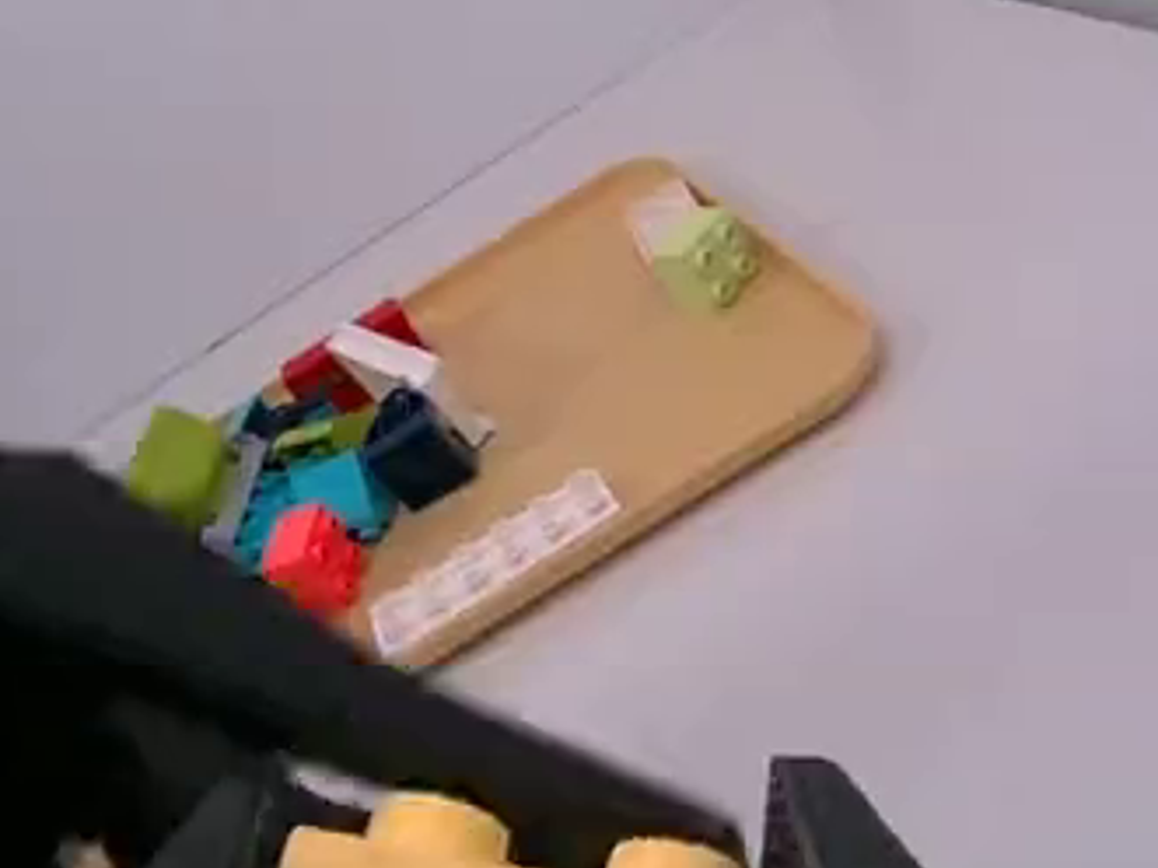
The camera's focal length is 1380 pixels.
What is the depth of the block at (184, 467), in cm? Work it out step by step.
Physical size ≈ 3.7 cm
Endpoints: (135, 451), (218, 479)
Size in the image = sqrt((218 - 135)^2 + (479 - 451)^2) = 88 px
Distance = focal length * physical size / size in the image = 1380 * 3.7 / 88 = 58.0 cm
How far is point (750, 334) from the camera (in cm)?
52.9
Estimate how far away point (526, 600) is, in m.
0.465
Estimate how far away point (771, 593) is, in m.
0.415
